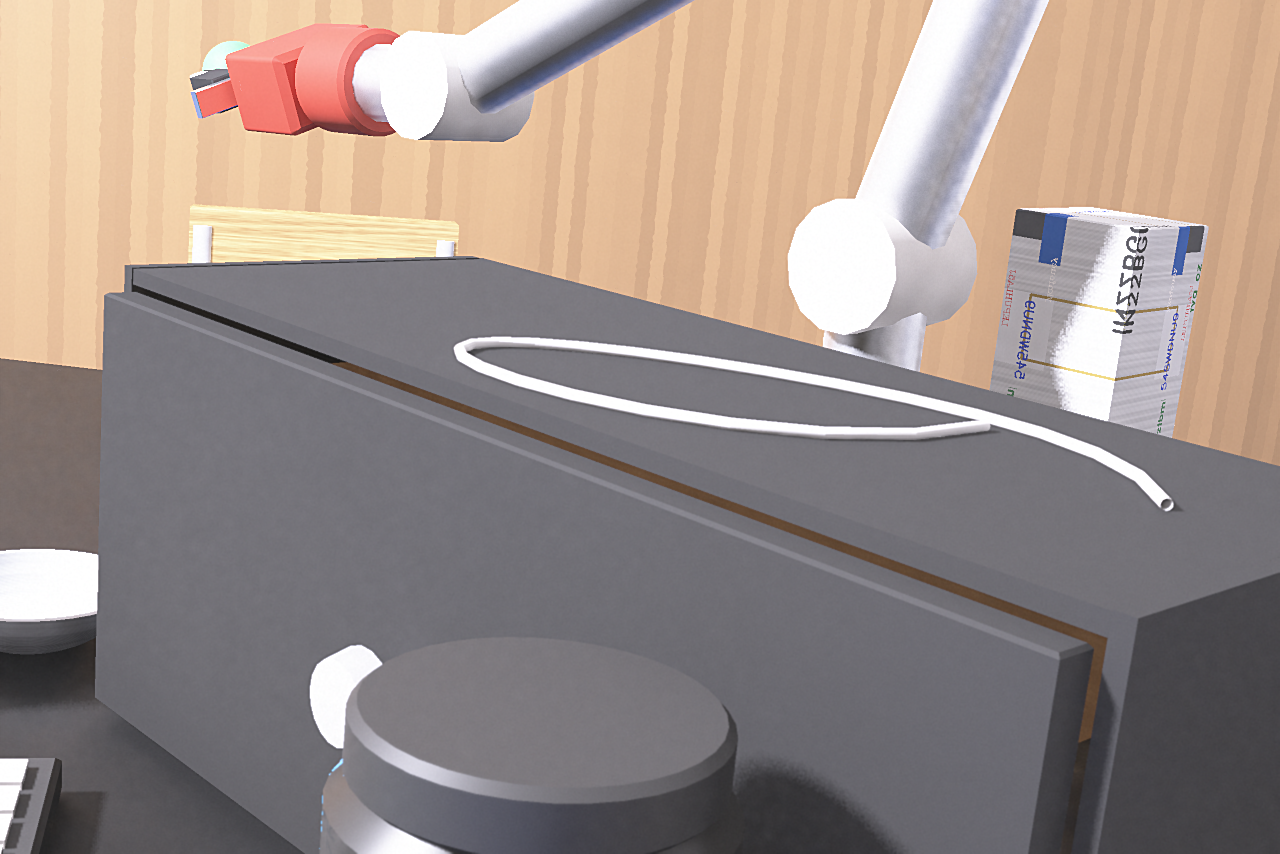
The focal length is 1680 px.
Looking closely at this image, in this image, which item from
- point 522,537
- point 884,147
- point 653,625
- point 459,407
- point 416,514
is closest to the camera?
point 653,625

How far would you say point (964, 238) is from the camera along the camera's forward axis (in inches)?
30.94

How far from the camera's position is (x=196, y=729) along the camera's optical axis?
55.9cm

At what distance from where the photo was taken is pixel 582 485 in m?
0.406

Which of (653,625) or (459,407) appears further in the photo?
(459,407)

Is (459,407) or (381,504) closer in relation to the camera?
(381,504)

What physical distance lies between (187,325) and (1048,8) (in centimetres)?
361.5

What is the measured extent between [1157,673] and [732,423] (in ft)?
0.461

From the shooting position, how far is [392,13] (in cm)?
350.6

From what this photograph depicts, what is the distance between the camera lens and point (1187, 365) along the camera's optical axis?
4.183 meters

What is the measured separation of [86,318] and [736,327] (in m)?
3.158

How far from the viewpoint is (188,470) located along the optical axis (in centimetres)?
54.7

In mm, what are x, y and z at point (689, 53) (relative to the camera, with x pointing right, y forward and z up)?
(109, 3681, 819)

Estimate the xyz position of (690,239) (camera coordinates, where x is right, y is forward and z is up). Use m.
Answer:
(0.114, 3.786, 0.423)

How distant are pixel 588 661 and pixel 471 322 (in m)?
0.222

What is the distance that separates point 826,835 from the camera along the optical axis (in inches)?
14.14

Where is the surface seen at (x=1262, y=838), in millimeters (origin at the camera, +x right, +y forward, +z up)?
(141, 380, -93)

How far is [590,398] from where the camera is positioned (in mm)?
444

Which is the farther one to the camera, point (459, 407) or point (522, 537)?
point (459, 407)

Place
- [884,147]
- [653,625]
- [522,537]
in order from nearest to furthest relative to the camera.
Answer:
[653,625] < [522,537] < [884,147]

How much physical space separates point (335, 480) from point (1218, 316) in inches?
157.44

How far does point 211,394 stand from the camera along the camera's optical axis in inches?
20.92

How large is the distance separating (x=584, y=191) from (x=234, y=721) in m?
3.219
